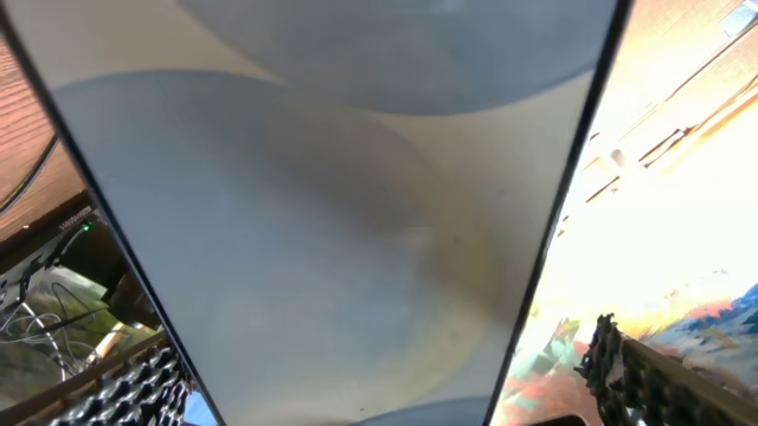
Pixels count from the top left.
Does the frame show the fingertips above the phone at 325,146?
no
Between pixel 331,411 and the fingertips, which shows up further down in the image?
pixel 331,411
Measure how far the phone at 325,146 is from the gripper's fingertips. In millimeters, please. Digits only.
58
